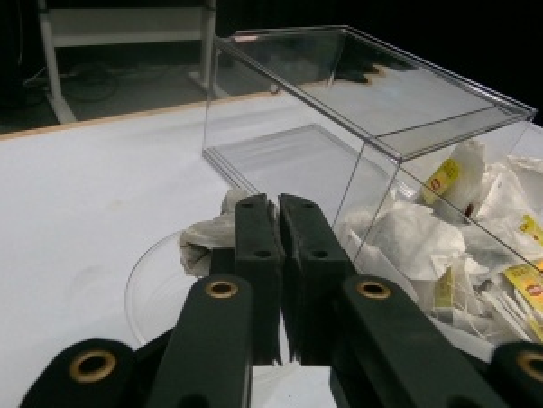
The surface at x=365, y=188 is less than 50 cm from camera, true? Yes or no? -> yes
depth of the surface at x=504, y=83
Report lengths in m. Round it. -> 0.93 m
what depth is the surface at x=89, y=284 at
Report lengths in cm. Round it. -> 24 cm
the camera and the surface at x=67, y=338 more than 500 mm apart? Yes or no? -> no
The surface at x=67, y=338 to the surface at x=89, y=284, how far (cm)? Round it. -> 4 cm
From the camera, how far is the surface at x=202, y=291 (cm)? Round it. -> 7 cm
